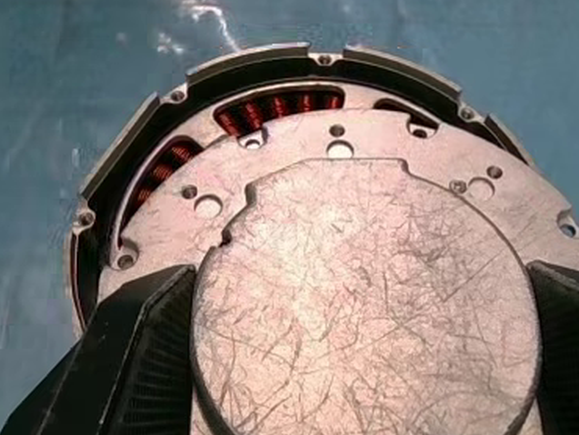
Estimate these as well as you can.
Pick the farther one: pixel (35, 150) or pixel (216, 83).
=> Pixel (35, 150) lies farther out.
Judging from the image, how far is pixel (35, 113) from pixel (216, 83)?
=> Roughly 61 millimeters.
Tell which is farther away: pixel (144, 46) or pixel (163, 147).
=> Pixel (144, 46) is the more distant one.
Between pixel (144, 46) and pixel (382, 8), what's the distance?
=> I get 76 millimeters.
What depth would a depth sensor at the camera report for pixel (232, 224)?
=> Roughly 101 millimeters.
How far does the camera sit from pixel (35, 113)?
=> Maybe 165 millimeters.
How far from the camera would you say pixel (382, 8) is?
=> Maybe 199 millimeters.
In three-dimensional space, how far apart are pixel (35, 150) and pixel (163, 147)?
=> My estimate is 56 millimeters.
